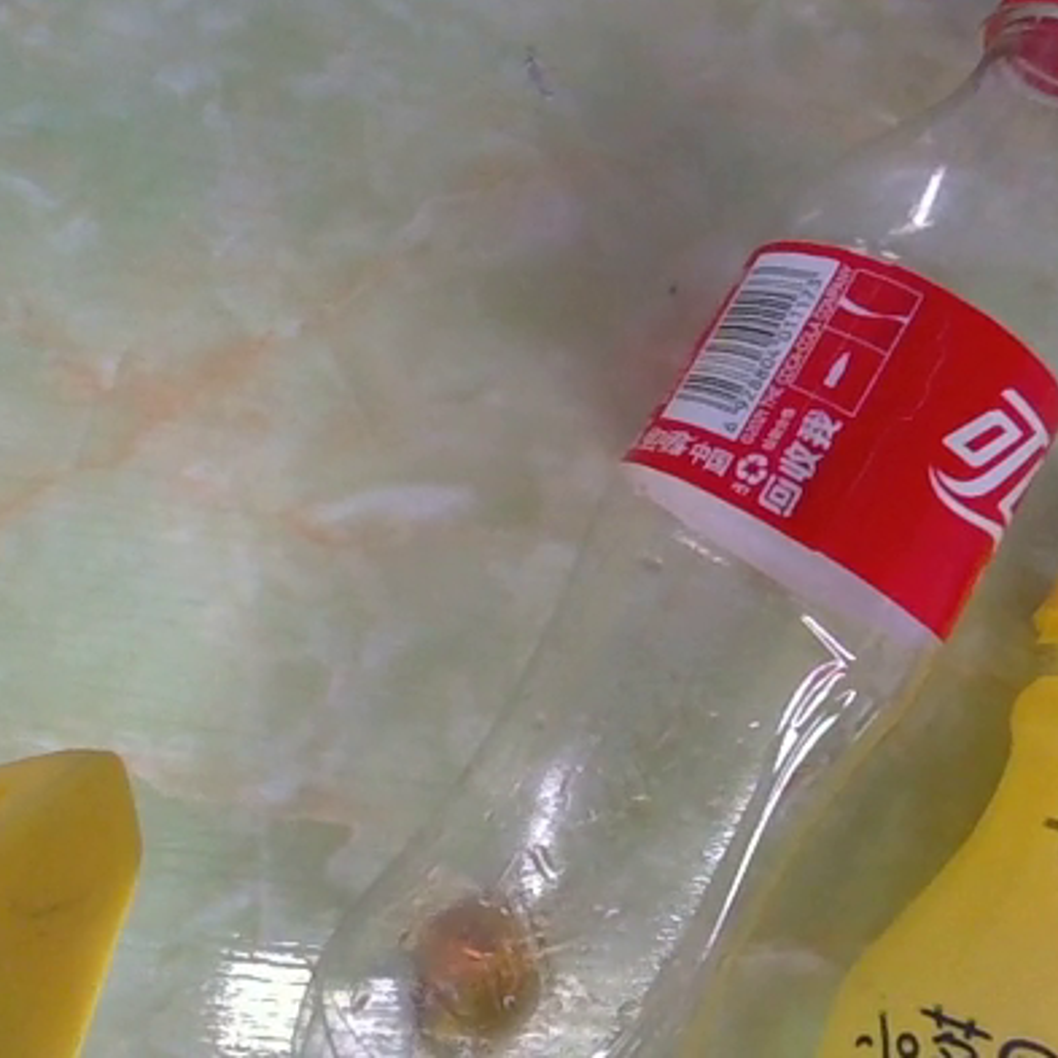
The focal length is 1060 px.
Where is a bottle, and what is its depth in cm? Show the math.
Location: (830, 472)
Endpoints: (632, 452), (937, 639)
Span in pixels = √((937 - 632)² + (639 - 452)²) = 358 px
True span ≈ 5.6 cm
Distance = focal length × true span / span in pixels = 1060 × 5.6 / 358 = 16.6 cm
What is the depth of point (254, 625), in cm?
19.3
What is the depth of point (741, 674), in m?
0.216
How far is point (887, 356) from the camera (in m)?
0.162
